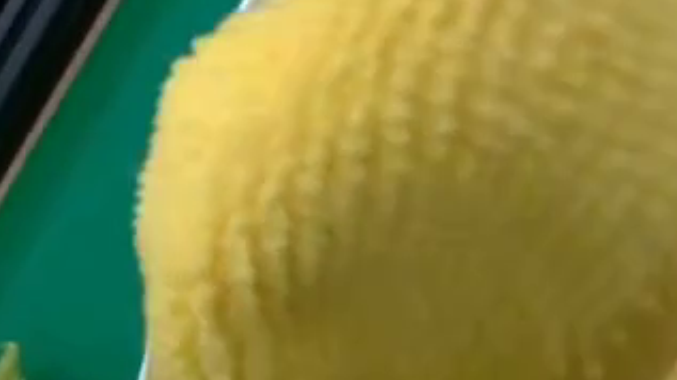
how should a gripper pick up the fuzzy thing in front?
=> It looks soft, so pinch a fold or an edge and close gently, then lift slowly so it doesn't slip.
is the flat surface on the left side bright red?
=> No, the flat surface on the left is green.
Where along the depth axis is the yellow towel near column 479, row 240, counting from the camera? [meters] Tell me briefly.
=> Estimated at 0.070 meters.
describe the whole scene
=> A fuzzy, ribbed yellow cloth-like item fills most of the view, very close to the camera and a bit blurry. Behind it on the left is a plain green surface, with a dark strip and a thin tan edge in the upper left corner. A small bit of something yellowish-green pokes in at the lower left.
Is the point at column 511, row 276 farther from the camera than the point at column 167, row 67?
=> nope
